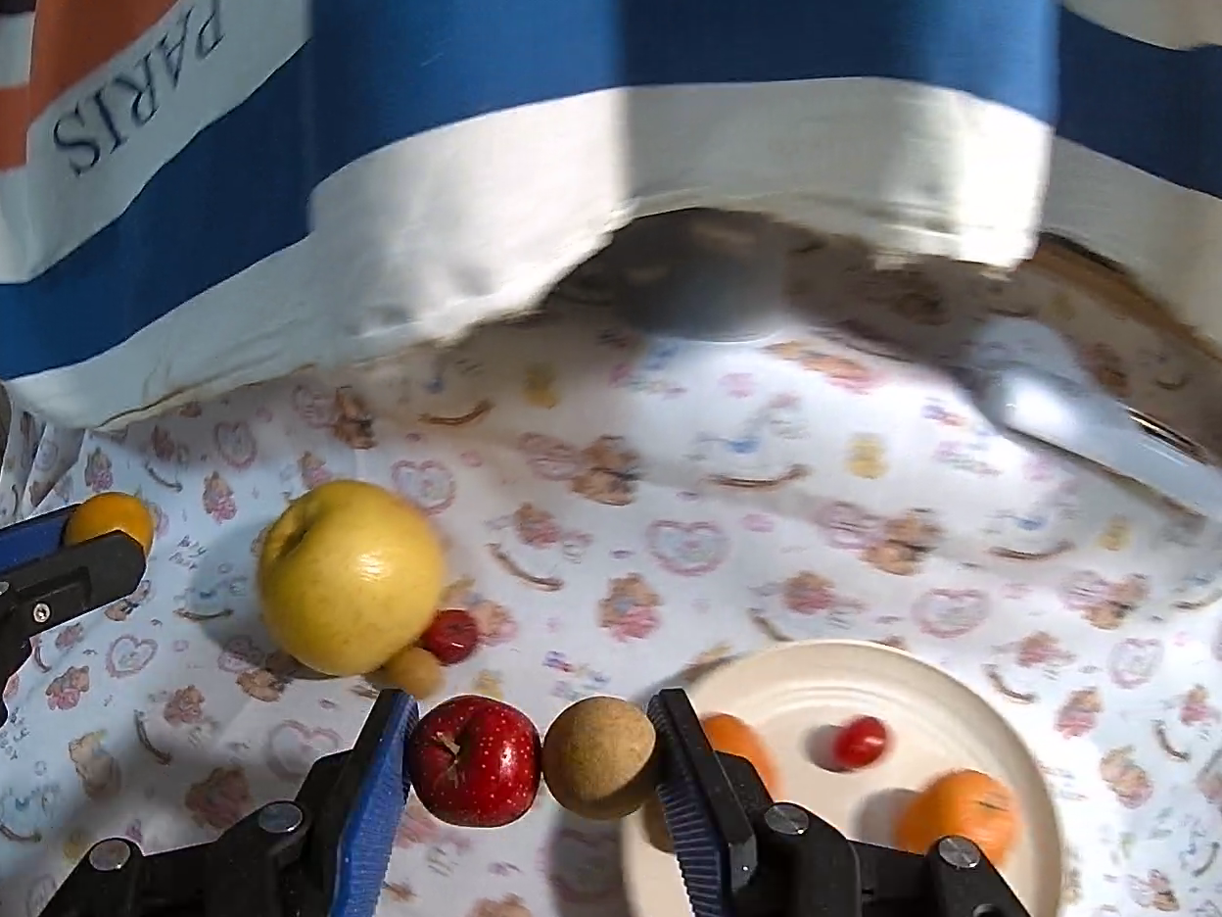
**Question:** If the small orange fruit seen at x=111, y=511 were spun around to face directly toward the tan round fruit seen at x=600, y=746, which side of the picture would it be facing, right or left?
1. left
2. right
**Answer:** 2

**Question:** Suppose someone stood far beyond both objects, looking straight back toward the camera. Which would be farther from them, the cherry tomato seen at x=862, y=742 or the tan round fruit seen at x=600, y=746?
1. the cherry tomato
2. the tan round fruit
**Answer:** 2

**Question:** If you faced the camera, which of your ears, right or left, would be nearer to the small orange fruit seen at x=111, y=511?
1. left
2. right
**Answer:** 2

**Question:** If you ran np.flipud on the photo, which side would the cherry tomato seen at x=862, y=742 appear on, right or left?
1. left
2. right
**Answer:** 2

